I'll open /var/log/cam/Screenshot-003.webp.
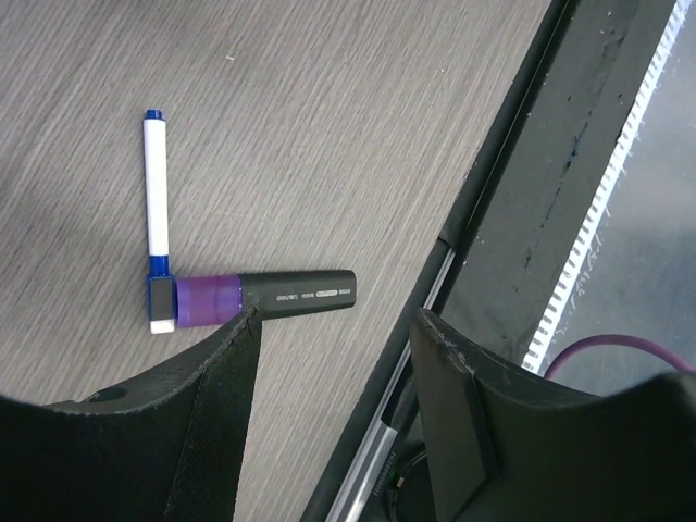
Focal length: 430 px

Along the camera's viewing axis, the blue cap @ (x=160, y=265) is 21.4 centimeters out.
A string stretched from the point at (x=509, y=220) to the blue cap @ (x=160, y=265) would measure 25.5 centimeters.
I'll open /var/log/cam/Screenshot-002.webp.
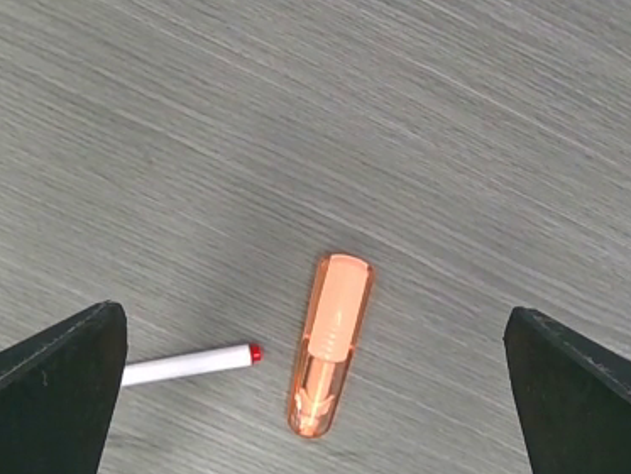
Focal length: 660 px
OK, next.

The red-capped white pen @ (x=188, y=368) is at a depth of 30.2 centimeters.
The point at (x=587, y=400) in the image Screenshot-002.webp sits 10.2 centimeters from the camera.
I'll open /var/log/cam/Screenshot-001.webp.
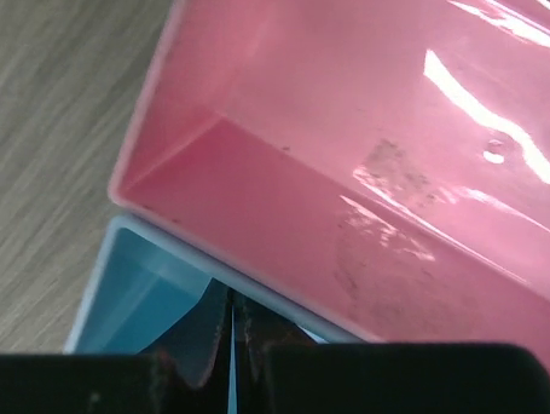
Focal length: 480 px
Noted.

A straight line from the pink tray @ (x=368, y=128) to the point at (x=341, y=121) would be 0.9 centimeters long.
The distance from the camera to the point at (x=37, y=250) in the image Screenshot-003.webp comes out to 19.6 centimeters.
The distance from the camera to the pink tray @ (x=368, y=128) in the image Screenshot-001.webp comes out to 15.2 centimeters.
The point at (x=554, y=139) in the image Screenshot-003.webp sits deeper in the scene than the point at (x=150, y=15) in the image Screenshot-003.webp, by 14.2 centimeters.
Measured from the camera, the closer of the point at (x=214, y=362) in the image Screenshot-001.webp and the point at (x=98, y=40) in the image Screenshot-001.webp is the point at (x=214, y=362) in the image Screenshot-001.webp.
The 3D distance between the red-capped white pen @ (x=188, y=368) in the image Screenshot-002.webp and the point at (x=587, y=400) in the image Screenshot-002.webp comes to 22.6 centimeters.
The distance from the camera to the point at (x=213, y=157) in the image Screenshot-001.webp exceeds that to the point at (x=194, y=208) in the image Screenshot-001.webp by 2.5 centimeters.
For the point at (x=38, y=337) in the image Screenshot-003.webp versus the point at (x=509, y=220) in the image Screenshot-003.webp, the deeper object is the point at (x=509, y=220) in the image Screenshot-003.webp.
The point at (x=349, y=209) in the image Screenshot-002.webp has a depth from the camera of 32.4 centimeters.
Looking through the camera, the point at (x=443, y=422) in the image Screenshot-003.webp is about 10.5 centimeters away.
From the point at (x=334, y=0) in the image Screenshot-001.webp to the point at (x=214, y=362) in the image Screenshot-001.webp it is 11.1 centimeters.
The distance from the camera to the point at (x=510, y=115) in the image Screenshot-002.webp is 33.9 centimeters.
